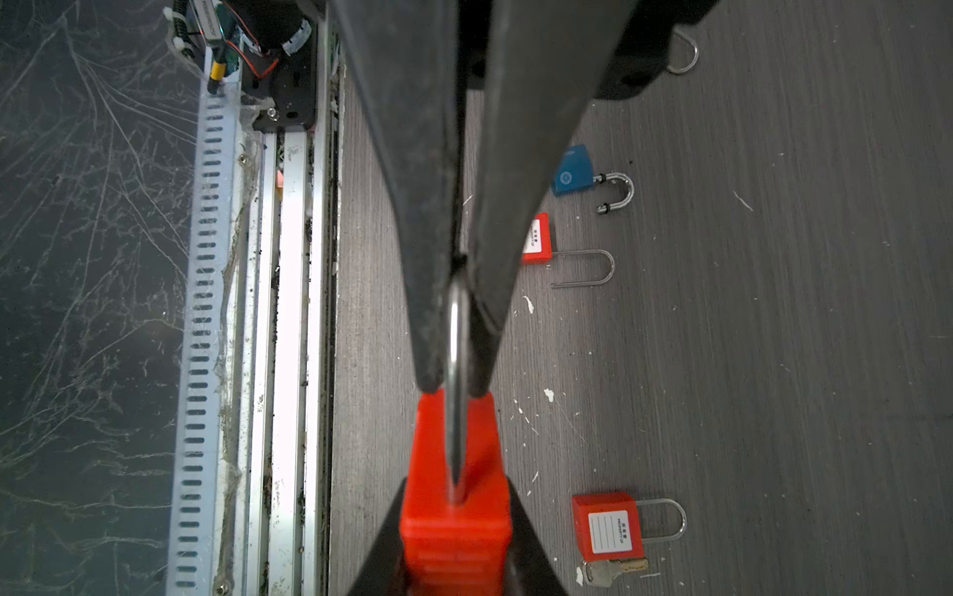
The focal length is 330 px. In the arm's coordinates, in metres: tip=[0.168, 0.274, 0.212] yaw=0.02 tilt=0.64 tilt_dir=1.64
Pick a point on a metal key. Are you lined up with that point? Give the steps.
Metal key: pixel (600, 572)
Spot straight below the gripper: (453, 491)
Error right in the image: about 0.114 m
Error up in the image: about -0.124 m
Image right, in the arm's axes = (cos(yaw), sin(yaw)) = (cos(0.02), sin(0.02)) = (1.000, 0.020)
Image up, in the arm's axes = (-sin(yaw), cos(yaw)) = (-0.020, 1.000)
Move = error right * image right + error up * image up = 0.114 * (1.000, 0.020) + (-0.124) * (-0.020, 1.000) = (0.116, -0.122) m
New position = tip + move = (0.168, 0.274) + (0.116, -0.122) = (0.284, 0.152) m
Distance to move = sqrt(0.116^2 + (-0.122)^2) = 0.168 m
Lined up (within 0.02 m)? 0.168 >= 0.02, so no
